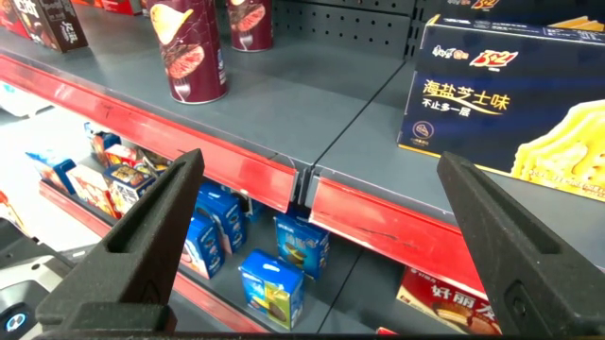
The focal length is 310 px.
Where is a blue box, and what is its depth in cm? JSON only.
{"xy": [271, 278], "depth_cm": 51.2}
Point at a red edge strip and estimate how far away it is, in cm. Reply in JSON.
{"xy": [196, 294], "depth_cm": 65.1}
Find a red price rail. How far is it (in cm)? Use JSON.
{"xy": [391, 215], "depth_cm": 24.7}
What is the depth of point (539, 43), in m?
0.208
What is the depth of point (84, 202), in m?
0.789
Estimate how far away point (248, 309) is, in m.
0.598
